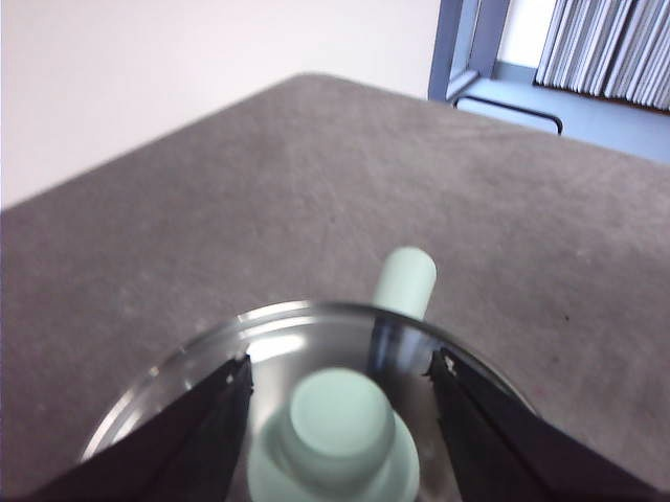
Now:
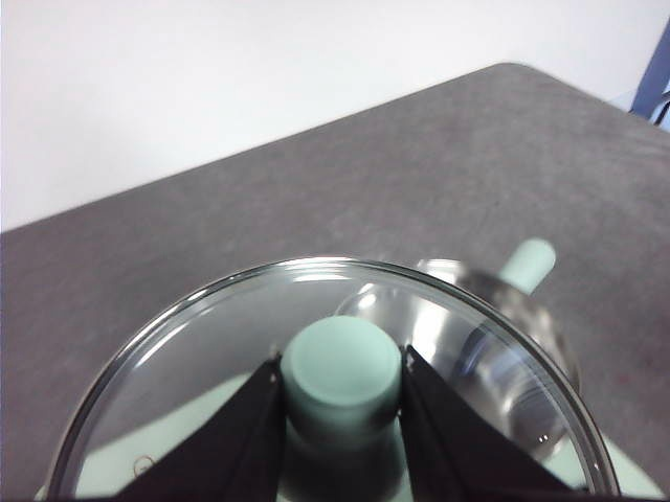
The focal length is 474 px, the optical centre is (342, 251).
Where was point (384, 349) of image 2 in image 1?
moved
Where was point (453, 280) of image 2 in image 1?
[300, 341]
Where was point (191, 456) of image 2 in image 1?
on the gripper
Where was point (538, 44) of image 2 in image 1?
[329, 53]
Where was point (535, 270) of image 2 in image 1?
[410, 288]
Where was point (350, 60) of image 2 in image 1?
[105, 81]
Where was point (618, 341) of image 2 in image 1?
[515, 344]
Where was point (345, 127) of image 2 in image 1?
[123, 167]
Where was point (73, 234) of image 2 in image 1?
out of view
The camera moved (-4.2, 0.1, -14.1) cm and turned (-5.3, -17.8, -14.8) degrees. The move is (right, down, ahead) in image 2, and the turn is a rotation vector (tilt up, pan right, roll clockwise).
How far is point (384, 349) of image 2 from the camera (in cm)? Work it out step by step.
Same point in image 1: it moved, so can't triangulate
Depth by eye ≈ 11.4 cm
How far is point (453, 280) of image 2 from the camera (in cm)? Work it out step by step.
Same point in image 1: (300, 341)
Lens distortion: small
Corrected for the turn = (300, 341) rotated by (5.3, 17.8, 14.8) degrees = (431, 303)
Disparity in y = 303 - 280 = 23 px
Pixels from centre = 303 - 251 = 52 px
Depth = (focal length · move down - pixels from centre · move ahead) / disparity = (474 · 0.1 - 52 · (-14.1)) / 23 = (47.4 - (-733.2)) / 23 = 780.6 / 23 = 33.9 cm
